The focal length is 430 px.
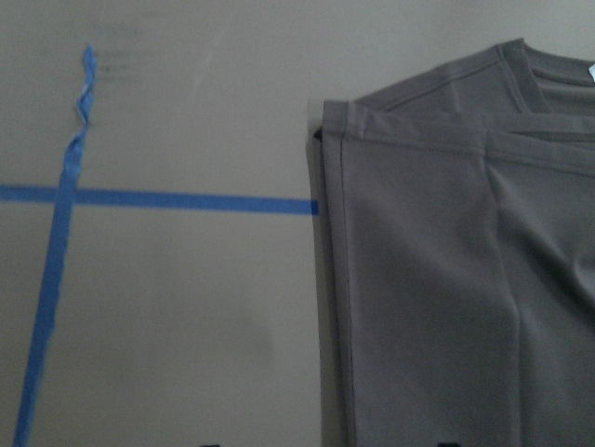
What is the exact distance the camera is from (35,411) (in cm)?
20.9

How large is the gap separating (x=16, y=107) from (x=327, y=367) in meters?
0.232

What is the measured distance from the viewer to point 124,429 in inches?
8.36

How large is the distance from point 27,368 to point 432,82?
0.978 feet

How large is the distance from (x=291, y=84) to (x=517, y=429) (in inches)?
9.73

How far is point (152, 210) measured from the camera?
9.70 inches

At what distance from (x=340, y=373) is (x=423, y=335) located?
0.053 metres

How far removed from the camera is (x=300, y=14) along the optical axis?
302 mm

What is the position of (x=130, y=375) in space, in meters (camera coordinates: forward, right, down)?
(0.220, -0.085, 0.076)

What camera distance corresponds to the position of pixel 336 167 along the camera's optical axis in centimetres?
27.1

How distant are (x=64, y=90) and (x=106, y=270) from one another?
114 mm

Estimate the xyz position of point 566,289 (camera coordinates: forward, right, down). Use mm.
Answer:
(271, 169, 40)

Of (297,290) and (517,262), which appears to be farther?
(517,262)

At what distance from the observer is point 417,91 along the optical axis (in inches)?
11.73

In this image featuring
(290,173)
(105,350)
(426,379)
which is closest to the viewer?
(105,350)

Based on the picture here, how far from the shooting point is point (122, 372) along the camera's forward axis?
220mm

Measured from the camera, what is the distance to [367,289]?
0.252 meters

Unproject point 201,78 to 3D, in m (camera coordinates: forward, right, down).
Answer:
(0.275, -0.061, -0.094)

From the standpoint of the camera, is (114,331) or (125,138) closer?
(114,331)

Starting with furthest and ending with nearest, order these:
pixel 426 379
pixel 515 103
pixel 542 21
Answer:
pixel 542 21 → pixel 515 103 → pixel 426 379

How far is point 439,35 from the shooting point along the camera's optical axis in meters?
0.317

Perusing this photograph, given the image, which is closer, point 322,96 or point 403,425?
point 403,425

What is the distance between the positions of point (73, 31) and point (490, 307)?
0.308m
